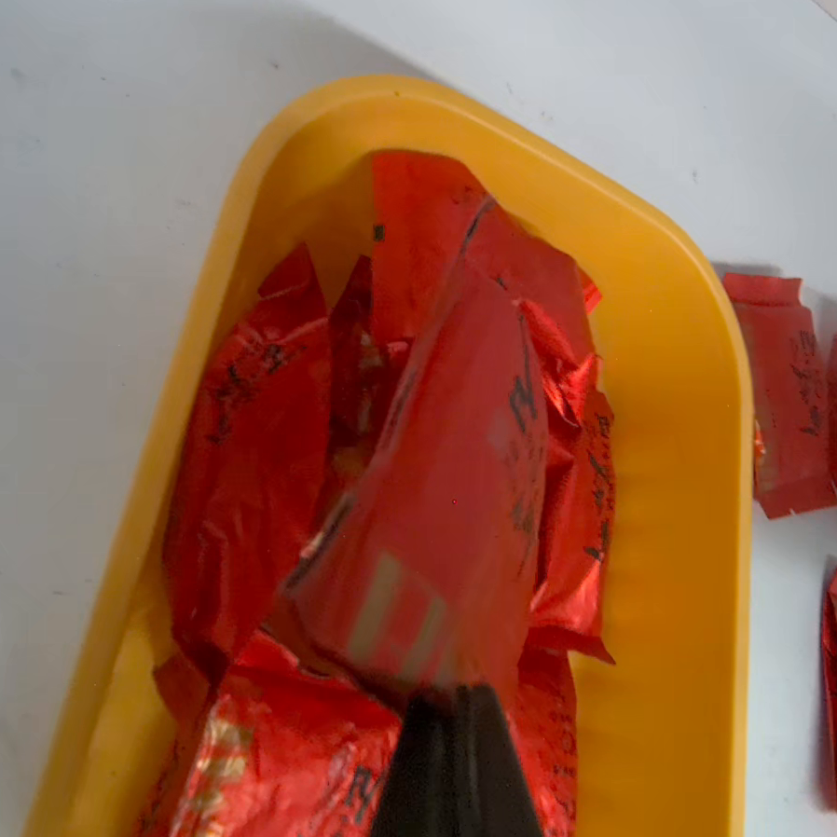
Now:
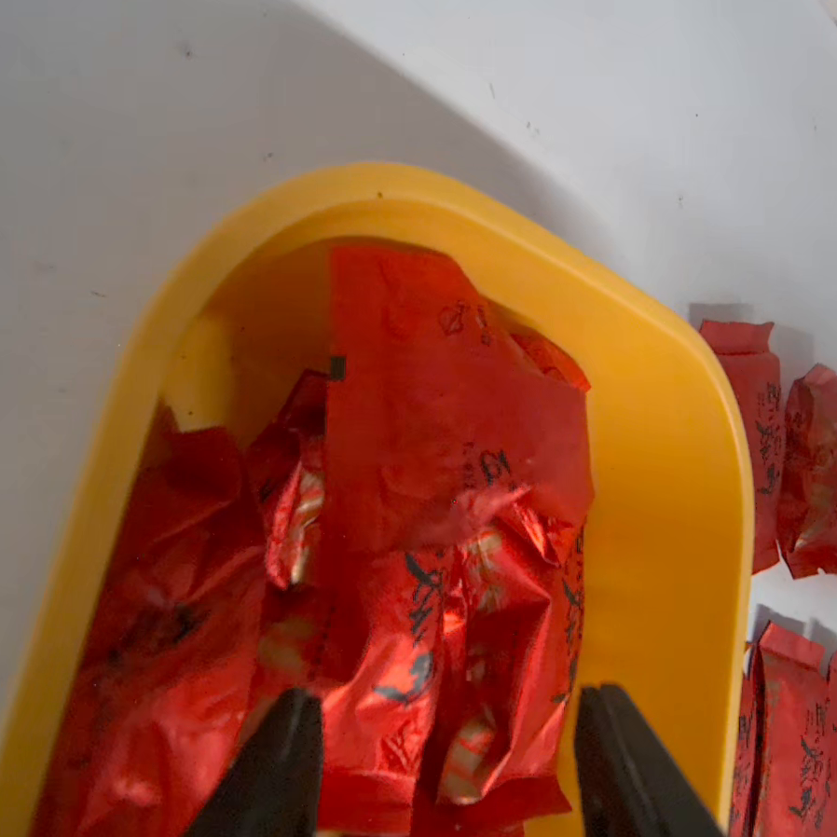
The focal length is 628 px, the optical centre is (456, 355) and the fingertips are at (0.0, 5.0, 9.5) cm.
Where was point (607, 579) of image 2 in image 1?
[634, 466]
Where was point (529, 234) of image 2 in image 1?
[513, 132]
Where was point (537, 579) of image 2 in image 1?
[560, 440]
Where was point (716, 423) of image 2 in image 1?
[706, 308]
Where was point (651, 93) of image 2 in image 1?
[655, 91]
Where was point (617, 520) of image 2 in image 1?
[638, 415]
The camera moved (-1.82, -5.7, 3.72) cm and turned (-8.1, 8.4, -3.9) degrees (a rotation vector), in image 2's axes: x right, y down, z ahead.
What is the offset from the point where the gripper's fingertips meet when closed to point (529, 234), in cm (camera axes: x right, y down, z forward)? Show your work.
In image 1: (513, 132)
Lens distortion: small
Corrected for the turn = (513, 132) rotated by (8.1, -8.4, 3.9) degrees = (440, 29)
Disparity in y = 29 - 234 = -205 px
Pixels from centre = 29 - 355 = -326 px
Depth = (focal length × move down - pixels from centre × move ahead) / disparity = (628 × (-5.7) - (-326) × 3.72) / (-205) = (-3579.6 - (-1212.72)) / (-205) = -2366.88 / (-205) = 11.5 cm
Right of the camera = (x - centre x) × depth / focal length = (529 - 456) × 11.5 / 628 = 1.3 cm
Down from the camera = (y - centre y) × depth / focal length = (234 - 355) × 11.5 / 628 = -2.2 cm
Offset = (right, down, depth) - fingertips = (1.3, -2.2, 11.5) - (0.0, 5.0, 9.5) = (1.3, -7.2, 2.0) cm
Between the fingers? no
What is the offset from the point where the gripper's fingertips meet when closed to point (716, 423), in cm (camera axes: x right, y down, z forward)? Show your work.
In image 1: (706, 308)
Lens distortion: small
Corrected for the turn = (706, 308) rotated by (8.1, -8.4, 3.9) degrees = (613, 235)
Disparity in y = 235 - 423 = -188 px
Pixels from centre = 235 - 355 = -120 px
Depth = (focal length × move down - pixels from centre × move ahead) / disparity = (628 × (-5.7) - (-120) × 3.72) / (-188) = (-3579.6 - (-446.4)) / (-188) = -3133.2 / (-188) = 16.7 cm
Right of the camera = (x - centre x) × depth / focal length = (716 - 456) × 16.7 / 628 = 6.9 cm
Down from the camera = (y - centre y) × depth / focal length = (423 - 355) × 16.7 / 628 = 1.8 cm
Offset = (right, down, depth) - fingertips = (6.9, 1.8, 16.7) - (0.0, 5.0, 9.5) = (6.9, -3.2, 7.2) cm
Between the fingers? no
